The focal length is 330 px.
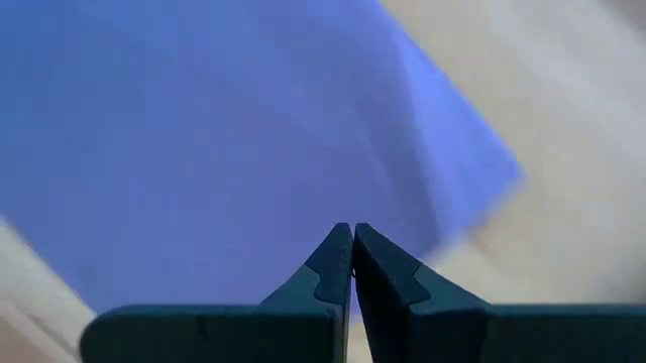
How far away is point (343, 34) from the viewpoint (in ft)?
0.518

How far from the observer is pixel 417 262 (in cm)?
7.6

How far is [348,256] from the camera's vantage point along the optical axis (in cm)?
7.9

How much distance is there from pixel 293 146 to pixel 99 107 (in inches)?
4.25

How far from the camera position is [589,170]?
0.161 m

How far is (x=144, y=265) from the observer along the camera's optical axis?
187mm

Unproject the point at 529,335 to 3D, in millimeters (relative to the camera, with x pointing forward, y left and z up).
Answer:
(34, -22, -16)

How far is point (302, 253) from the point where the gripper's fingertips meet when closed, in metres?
0.074

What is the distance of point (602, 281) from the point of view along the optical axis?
165 millimetres

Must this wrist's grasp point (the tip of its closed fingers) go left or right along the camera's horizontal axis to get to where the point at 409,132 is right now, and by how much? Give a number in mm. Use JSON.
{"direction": "right", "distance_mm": 32}

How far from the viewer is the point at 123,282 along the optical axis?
0.190 metres

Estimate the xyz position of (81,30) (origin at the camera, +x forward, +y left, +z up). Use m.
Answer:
(0.170, 0.127, 0.080)

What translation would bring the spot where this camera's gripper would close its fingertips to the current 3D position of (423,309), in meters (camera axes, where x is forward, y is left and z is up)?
(-0.053, -0.007, -0.003)

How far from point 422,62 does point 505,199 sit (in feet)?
0.265

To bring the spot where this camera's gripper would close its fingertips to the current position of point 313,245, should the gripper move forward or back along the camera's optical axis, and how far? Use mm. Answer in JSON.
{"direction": "forward", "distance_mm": 66}

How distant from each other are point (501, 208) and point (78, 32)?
238 millimetres

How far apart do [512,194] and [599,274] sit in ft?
0.198

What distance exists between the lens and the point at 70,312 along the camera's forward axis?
196mm

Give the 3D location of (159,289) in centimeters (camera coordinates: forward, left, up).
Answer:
(18.8, 9.5, -6.2)

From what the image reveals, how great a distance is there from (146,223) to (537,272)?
0.212 metres

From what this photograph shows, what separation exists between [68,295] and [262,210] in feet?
0.439

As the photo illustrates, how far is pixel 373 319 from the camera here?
8.0 cm
